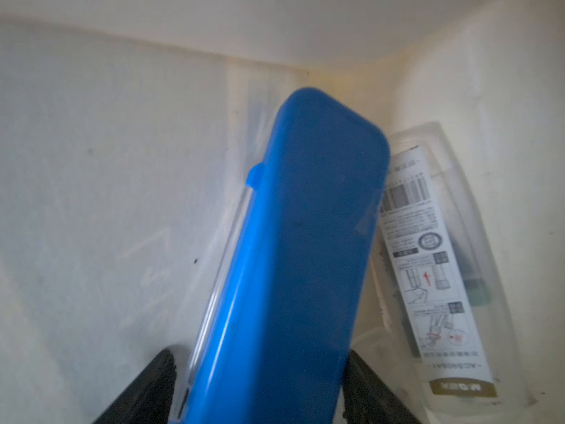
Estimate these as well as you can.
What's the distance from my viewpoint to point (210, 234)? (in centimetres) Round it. Depth: 9 centimeters.
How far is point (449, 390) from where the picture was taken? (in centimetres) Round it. Roughly 12 centimeters from the viewpoint.
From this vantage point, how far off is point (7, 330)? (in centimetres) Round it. 6 centimeters, roughly.
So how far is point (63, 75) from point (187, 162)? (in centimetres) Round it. Approximately 4 centimeters.
